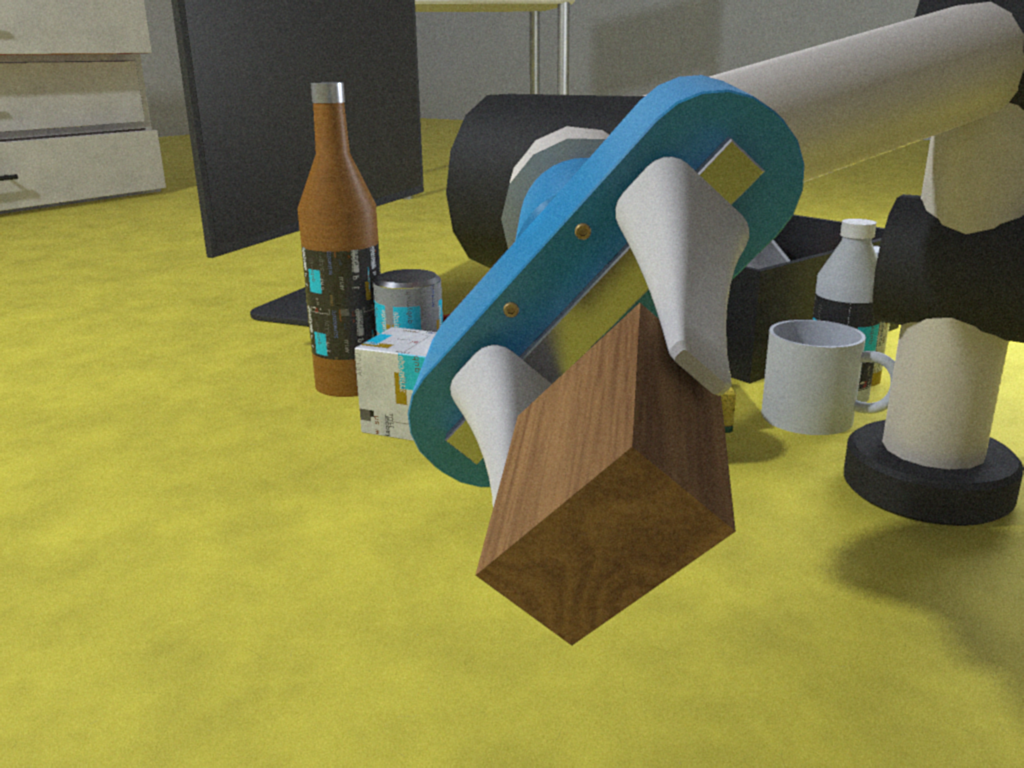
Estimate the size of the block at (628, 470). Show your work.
Actual size ~ 6.2 cm
Opposite edges: (499, 591), (712, 394)
Size in the image = sqrt((712 - 499)**2 + (591 - 394)**2) = 290 px
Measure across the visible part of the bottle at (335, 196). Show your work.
Actual size ~ 30.1 cm
Opposite edges: (328, 83), (349, 396)
Size in the image = sqrt((349 - 328)**2 + (396 - 83)**2) = 314 px
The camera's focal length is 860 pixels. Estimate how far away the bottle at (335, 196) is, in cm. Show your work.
Distance from the camera = focal length * actual size / size in the image = 860 * 30.1 / 314 = 82.4 cm
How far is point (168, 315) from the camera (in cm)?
116.6
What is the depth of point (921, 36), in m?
0.506
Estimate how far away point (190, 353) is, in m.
1.015
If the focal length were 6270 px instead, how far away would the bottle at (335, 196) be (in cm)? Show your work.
Distance from the camera = focal length * actual size / size in the image = 6270 * 30.1 / 314 = 601.0 cm
